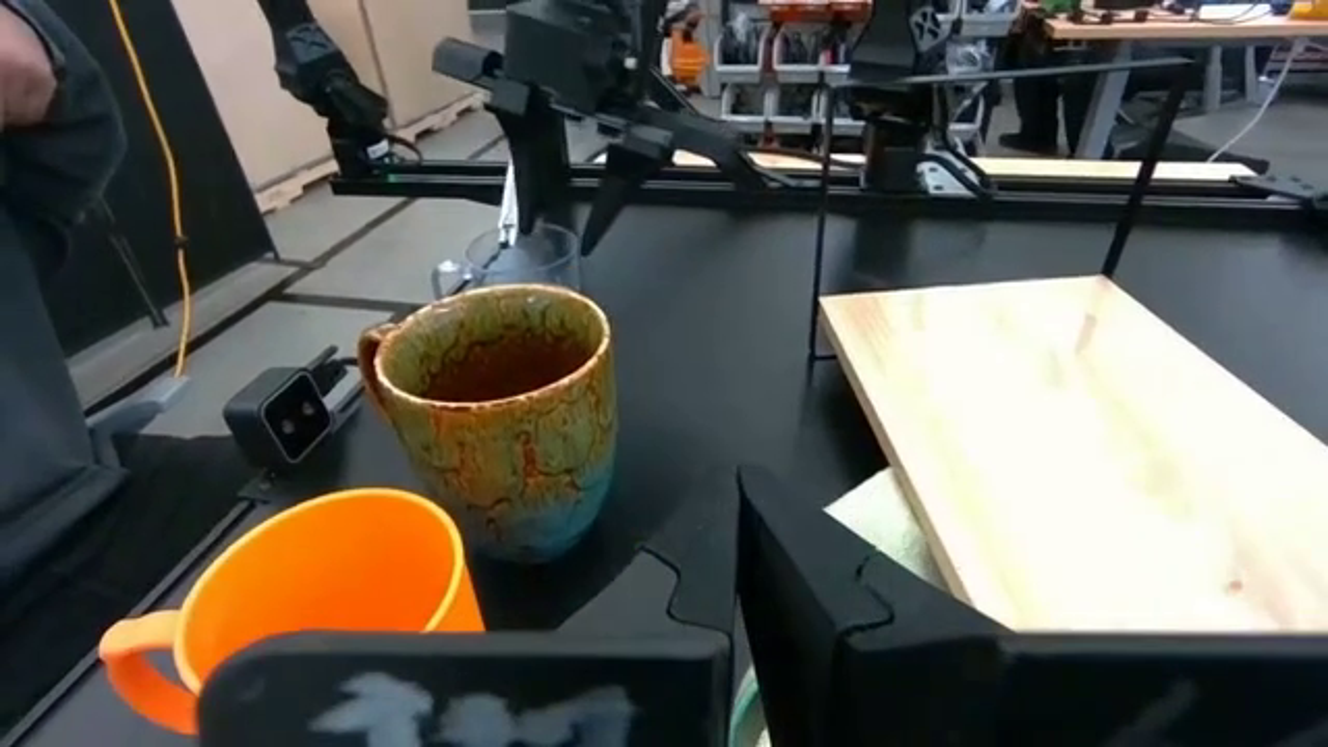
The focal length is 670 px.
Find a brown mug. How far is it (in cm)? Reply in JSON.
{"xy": [519, 445], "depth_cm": 26.6}
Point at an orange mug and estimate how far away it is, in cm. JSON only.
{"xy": [347, 563], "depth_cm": 25.8}
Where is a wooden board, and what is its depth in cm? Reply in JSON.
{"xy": [1113, 484], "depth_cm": 30.0}
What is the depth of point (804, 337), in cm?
50.2
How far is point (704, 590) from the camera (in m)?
0.064
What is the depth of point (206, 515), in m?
0.694
